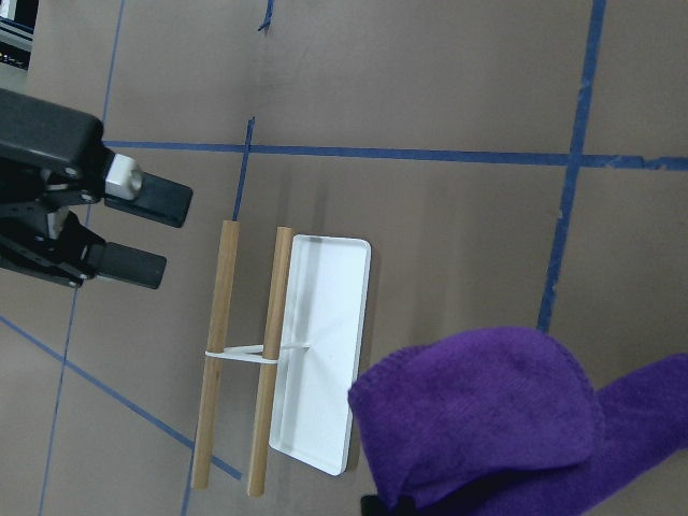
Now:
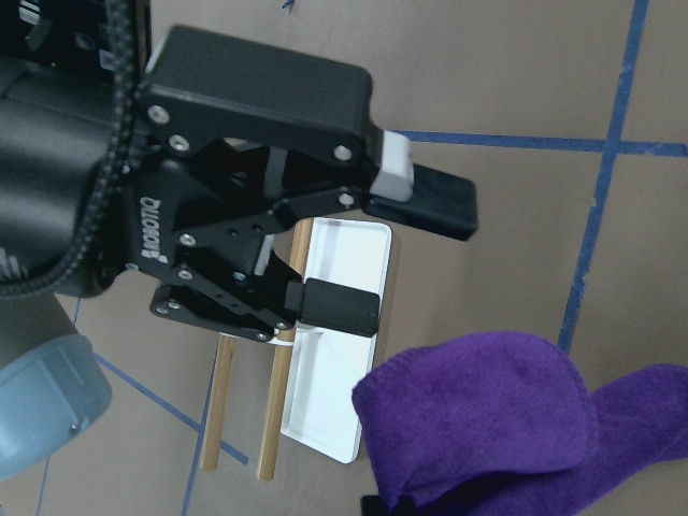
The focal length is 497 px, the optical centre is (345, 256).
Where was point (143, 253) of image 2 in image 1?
moved
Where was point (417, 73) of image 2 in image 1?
[389, 92]
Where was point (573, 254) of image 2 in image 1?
[543, 264]
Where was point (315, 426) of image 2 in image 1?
[305, 440]
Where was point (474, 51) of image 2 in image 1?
[442, 70]
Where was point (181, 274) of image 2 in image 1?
moved
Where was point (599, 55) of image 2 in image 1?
[559, 72]
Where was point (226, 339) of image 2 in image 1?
[212, 359]
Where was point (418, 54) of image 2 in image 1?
[389, 73]
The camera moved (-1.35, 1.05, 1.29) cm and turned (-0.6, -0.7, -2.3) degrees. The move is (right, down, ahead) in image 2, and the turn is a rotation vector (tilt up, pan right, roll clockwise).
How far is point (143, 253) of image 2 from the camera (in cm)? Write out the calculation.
Same point in image 1: it moved, so can't triangulate
Estimated depth ≈ 19.1 cm
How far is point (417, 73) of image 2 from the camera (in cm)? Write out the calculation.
Same point in image 1: (389, 92)
Lens distortion: small
Corrected for the turn = (389, 92) rotated by (0.6, 0.7, 2.3) degrees = (402, 88)
Disparity in x = 402 − 417 = -15 px
Pixels from centre = 402 − 345 = 57 px
Depth = (focal length × move right − pixels from centre × move ahead) / disparity = (497 × (-1.35) − 57 × 1.29) / (-15) = (-670.95 − 73.53) / (-15) = -744.48 / (-15) = 49.6 cm
